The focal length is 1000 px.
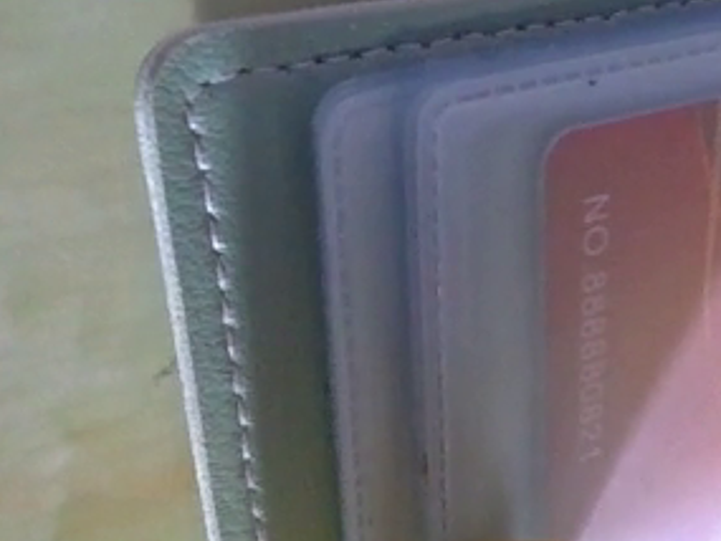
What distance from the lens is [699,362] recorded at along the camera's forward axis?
0.098 metres

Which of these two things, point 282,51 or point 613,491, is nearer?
point 282,51

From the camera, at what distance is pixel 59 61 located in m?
0.072

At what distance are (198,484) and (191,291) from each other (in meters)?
0.018

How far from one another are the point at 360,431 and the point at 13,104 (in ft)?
0.126

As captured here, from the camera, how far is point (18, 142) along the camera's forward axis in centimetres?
7.3

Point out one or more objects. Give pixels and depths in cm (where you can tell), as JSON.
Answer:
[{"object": "card holder", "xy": [234, 377], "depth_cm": 8.5}, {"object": "clear sleeve", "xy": [702, 251]}]

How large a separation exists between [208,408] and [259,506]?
11mm

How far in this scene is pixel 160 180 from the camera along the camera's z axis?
0.253 feet

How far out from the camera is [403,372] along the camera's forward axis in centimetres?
8.8

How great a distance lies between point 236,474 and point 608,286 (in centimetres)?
3.7

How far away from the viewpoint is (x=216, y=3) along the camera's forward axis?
0.245 feet

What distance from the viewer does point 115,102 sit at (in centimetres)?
7.5

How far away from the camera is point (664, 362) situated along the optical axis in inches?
3.79

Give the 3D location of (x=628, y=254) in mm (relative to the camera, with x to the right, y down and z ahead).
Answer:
(25, -2, 90)

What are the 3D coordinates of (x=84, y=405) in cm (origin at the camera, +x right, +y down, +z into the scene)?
(-2.1, 1.1, 8.2)
